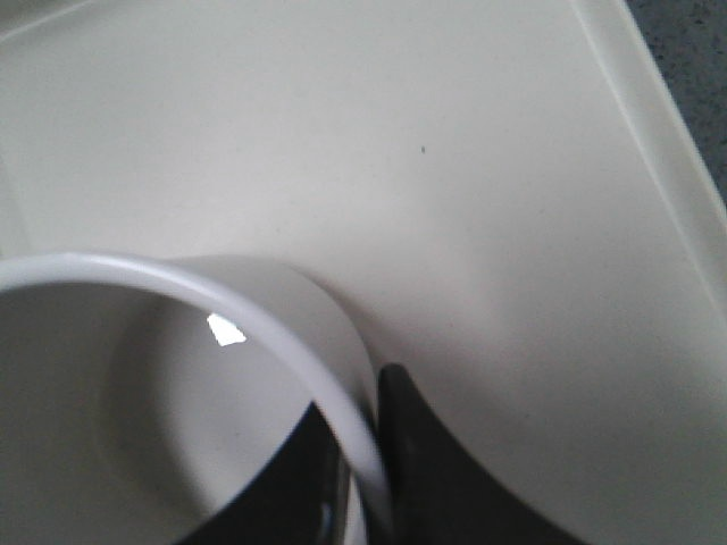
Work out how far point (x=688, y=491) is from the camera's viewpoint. 16.8 centimetres
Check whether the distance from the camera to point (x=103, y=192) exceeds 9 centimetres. yes
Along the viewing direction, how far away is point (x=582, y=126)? 17.9 centimetres
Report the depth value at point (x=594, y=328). 17.4 centimetres
